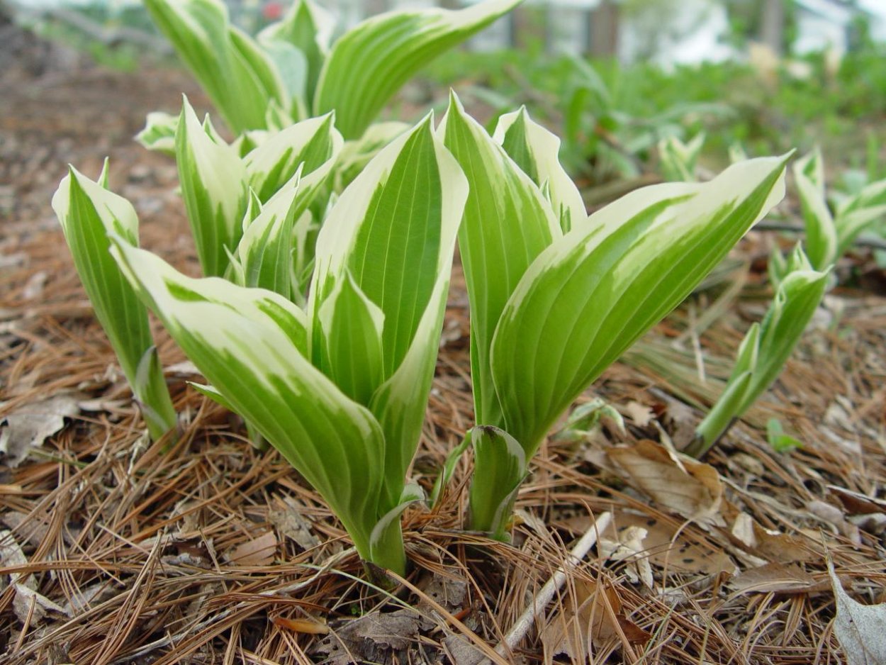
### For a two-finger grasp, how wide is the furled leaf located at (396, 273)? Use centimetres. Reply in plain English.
I'd estimate 4.0 centimetres.

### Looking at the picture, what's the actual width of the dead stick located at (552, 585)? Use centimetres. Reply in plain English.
Around 0.5 centimetres across.

